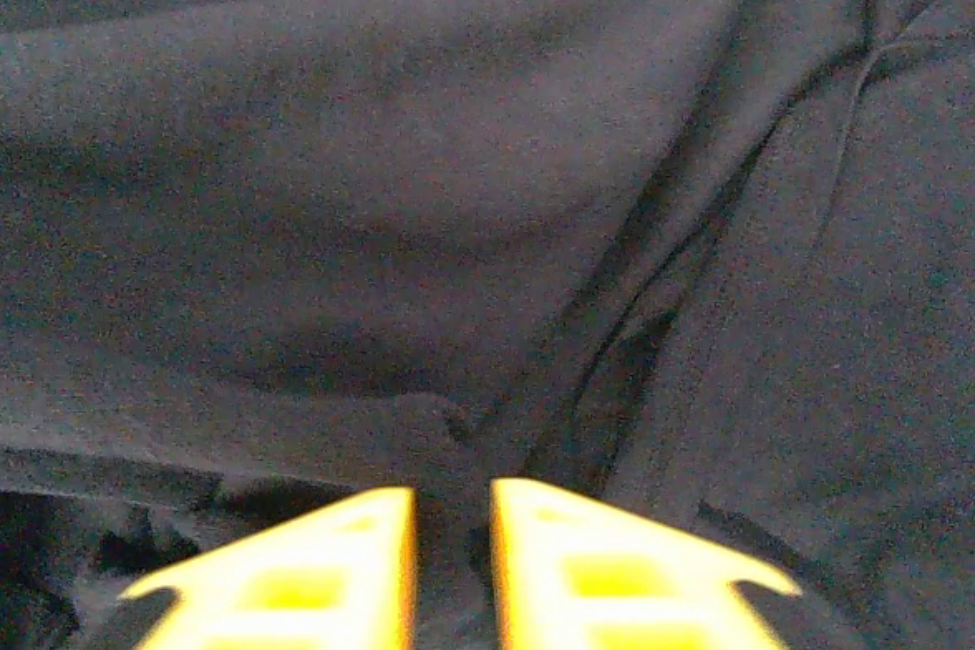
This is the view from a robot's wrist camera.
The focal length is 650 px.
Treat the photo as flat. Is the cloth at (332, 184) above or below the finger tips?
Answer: Above
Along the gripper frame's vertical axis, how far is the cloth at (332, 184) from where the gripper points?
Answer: 2.7 centimetres up
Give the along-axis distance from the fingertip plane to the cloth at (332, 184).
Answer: 6.9 centimetres
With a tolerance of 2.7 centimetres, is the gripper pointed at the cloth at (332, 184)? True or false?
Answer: False
